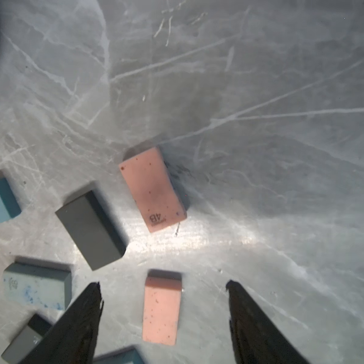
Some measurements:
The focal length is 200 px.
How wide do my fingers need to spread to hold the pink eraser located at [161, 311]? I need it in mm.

25 mm

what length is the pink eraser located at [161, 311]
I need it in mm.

49 mm

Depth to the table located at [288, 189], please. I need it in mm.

121 mm

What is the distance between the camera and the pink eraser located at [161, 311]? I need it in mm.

139 mm

